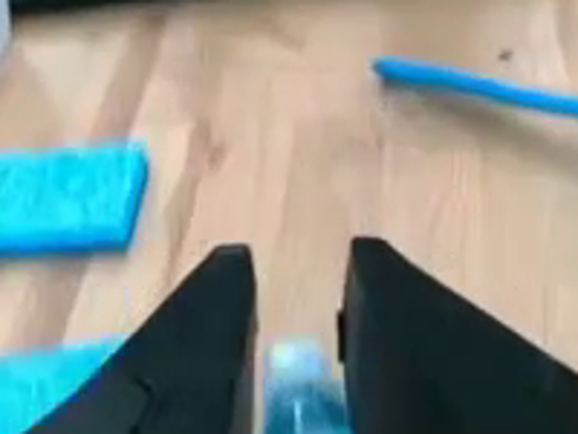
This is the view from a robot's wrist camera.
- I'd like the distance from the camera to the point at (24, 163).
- 19.5 in.
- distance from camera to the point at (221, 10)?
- 23.5 in.
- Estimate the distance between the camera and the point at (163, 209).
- 18.7 in.
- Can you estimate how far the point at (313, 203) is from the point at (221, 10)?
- 7.7 in.
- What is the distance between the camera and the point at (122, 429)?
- 2.5 in.
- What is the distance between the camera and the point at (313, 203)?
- 18.1 in.
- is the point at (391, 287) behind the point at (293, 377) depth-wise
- No.
